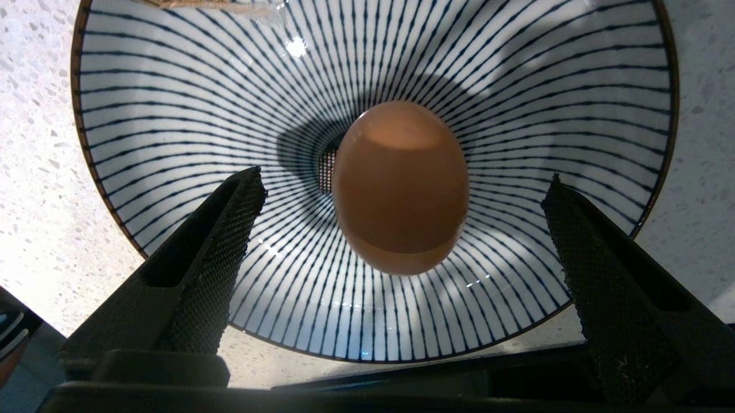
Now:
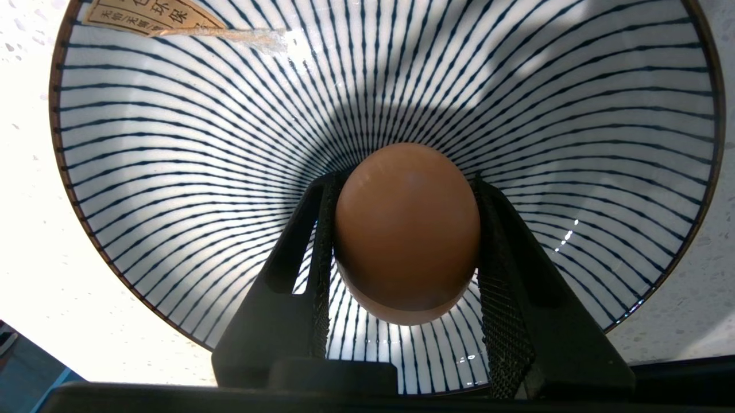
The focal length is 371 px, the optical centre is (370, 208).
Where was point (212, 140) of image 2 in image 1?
[216, 110]
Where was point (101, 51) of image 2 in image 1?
[117, 20]
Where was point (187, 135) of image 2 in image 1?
[194, 105]
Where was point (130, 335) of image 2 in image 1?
hidden
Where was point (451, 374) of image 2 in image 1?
[444, 340]
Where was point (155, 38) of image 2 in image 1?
[165, 10]
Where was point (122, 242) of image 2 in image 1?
[132, 207]
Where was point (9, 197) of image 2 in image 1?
[28, 174]
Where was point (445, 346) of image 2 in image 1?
[439, 314]
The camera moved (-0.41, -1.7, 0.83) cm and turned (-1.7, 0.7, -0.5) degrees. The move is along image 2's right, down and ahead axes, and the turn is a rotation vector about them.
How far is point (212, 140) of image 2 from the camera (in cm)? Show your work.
Same point in image 1: (216, 110)
Lens distortion: small
With the camera's turn undone = (216, 110) rotated by (1.7, -0.7, 0.5) degrees = (210, 96)
Shift in y = 96 - 140 = -44 px
Pixels from centre = 96 - 208 = -112 px
Depth = (focal length * move down - pixels from centre * move ahead) / shift = (371 * (-1.7) - (-112) * 0.83) / (-44) = (-630.7 - (-92.96)) / (-44) = -537.74 / (-44) = 12.2 cm
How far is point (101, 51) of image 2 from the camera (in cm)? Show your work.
Same point in image 1: (117, 20)
Lens distortion: small
With the camera's turn undone = (117, 20) rotated by (1.7, -0.7, 0.5) degrees = (108, 2)
Shift in y = 2 - 51 = -49 px
Pixels from centre = 2 - 208 = -206 px
Depth = (focal length * move down - pixels from centre * move ahead) / shift = (371 * (-1.7) - (-206) * 0.83) / (-49) = (-630.7 - (-170.98)) / (-49) = -459.72 / (-49) = 9.4 cm
